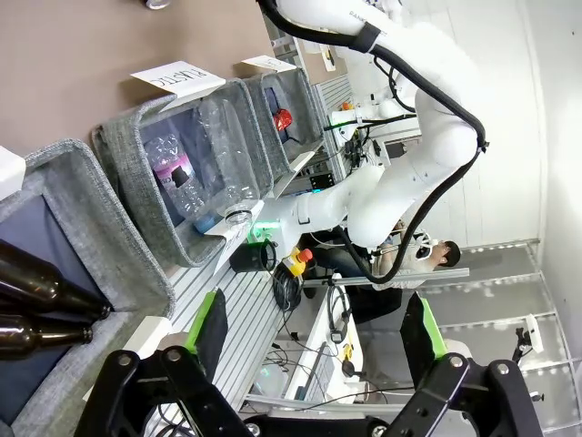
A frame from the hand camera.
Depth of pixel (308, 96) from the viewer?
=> 0.860 m
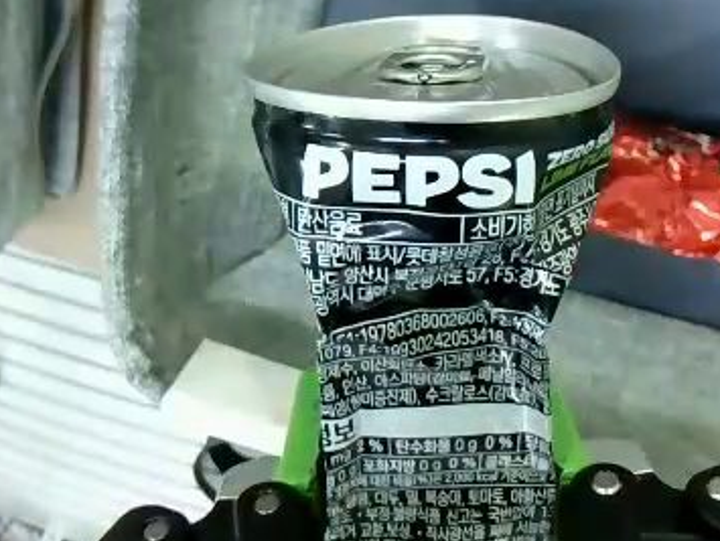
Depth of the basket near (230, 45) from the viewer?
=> 0.249 m
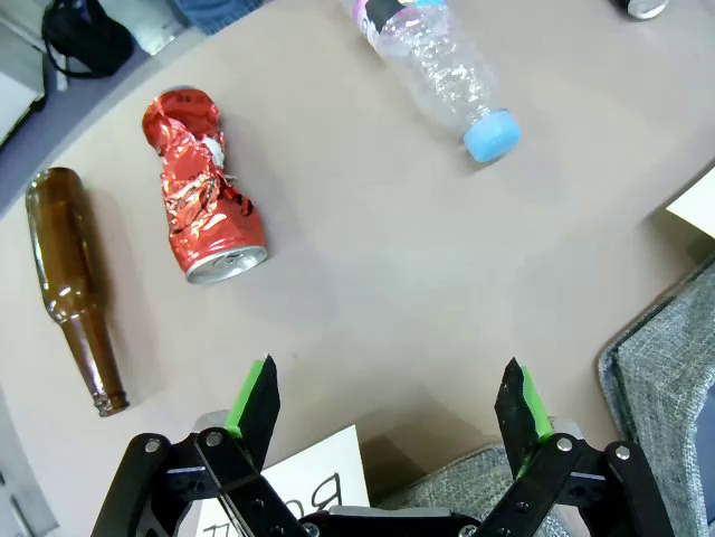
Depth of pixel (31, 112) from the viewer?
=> 1.393 m
